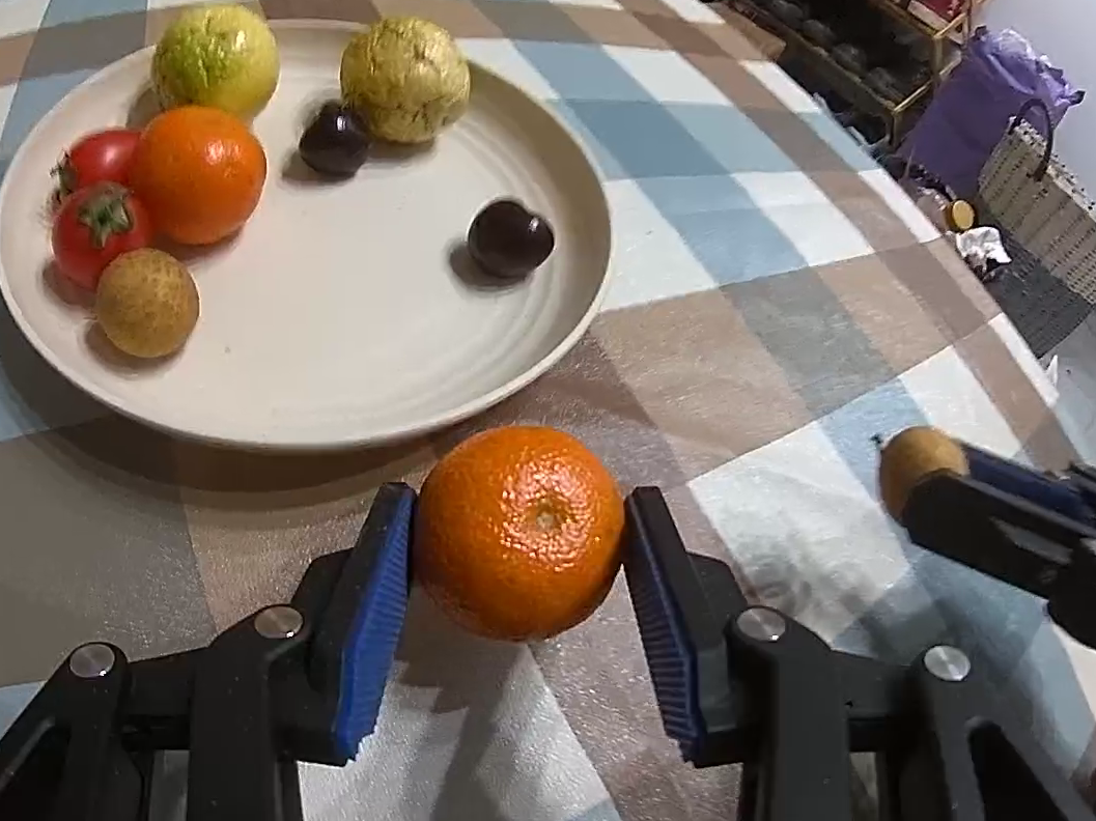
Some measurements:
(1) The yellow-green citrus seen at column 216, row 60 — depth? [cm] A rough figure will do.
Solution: It's about 18 cm away.
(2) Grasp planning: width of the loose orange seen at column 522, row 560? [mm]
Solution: 38 mm, roughly.
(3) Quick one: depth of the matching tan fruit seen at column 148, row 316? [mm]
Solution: Somewhere near 133 mm.
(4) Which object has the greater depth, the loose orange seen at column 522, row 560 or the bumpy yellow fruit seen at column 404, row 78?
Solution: It's the bumpy yellow fruit.
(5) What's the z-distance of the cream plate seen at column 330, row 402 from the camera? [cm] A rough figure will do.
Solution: Somewhere near 16 cm.
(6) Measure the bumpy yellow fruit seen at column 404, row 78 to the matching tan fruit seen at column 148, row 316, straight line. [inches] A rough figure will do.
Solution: It's about 5 in.
